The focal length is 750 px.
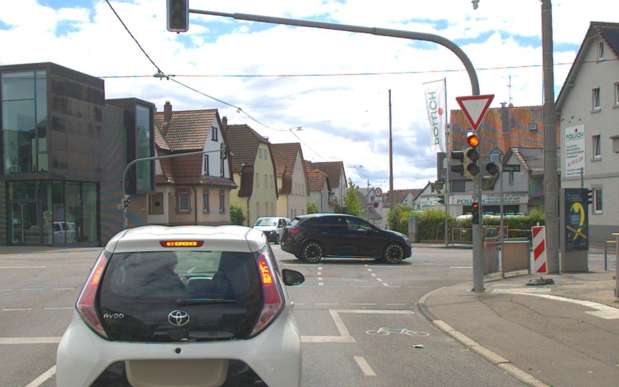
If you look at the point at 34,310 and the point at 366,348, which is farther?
the point at 34,310

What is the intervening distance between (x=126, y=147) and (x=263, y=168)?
28941 mm

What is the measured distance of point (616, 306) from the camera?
39.7 ft

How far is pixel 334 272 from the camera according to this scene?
902 inches

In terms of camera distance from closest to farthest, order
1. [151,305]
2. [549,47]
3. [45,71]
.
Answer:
[151,305], [549,47], [45,71]

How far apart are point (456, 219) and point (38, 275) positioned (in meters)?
30.4

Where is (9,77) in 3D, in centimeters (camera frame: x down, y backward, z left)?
(-623, -4245, 1699)

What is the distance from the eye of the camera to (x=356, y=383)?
717 centimetres

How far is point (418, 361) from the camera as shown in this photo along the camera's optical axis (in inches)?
332

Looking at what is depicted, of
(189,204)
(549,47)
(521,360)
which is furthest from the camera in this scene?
(189,204)

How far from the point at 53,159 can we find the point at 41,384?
1443 inches

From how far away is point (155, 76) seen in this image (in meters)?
29.7

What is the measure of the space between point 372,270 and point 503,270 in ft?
14.5

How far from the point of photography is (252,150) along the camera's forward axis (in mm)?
76832

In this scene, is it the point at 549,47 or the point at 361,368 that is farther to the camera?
the point at 549,47

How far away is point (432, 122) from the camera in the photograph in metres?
54.6

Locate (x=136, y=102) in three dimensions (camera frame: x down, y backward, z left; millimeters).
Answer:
(-5908, -51538, 11841)

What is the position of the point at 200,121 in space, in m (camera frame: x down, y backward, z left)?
(-5.87, -64.82, 9.37)

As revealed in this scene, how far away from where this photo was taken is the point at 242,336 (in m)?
5.00

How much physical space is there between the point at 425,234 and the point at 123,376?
145ft

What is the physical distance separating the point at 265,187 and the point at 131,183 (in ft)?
97.1

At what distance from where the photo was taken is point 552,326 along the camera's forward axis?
1040cm

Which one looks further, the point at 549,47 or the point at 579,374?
the point at 549,47
